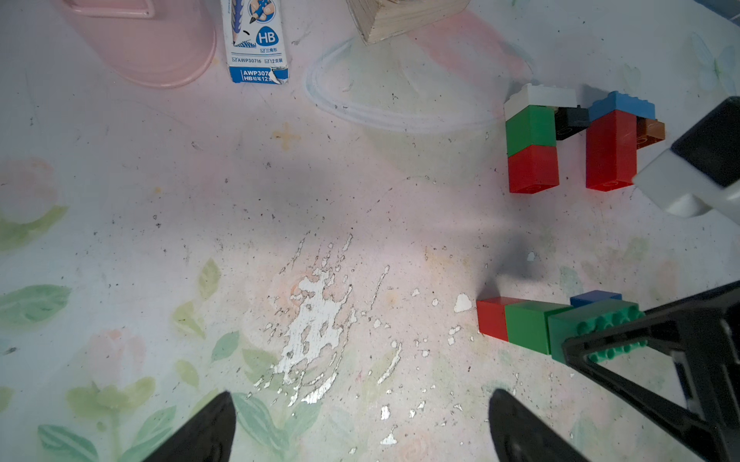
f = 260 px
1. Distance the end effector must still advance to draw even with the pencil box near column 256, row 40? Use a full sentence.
Along the gripper's pointing direction, the pencil box lies ahead of the fingertips by 20.9 cm.
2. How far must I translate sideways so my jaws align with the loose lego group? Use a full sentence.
To be in line with the loose lego group, the fingertips should slide 17.4 cm to the right.
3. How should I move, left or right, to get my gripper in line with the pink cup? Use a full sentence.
In the photo, the pink cup is found to the left of the gripper.
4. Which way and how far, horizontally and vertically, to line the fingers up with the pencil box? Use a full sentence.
The end effector points straight at the pencil box after shifting 9.0 cm to the left and 13.5 cm up.
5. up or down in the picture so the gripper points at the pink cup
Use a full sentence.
Aiming the end effector at the pink cup requires, in the camera image, a move up.
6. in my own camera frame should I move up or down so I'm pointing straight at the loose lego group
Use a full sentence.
Aiming the end effector at the loose lego group requires, in the camera image, a move up.
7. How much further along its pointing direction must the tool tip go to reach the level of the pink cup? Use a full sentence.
Along where the gripper points, the separation between its tips and the pink cup is 15.8 cm.
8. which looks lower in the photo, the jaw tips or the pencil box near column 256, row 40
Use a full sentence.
In the photo, the jaw tips appear lower than the pencil box near column 256, row 40.
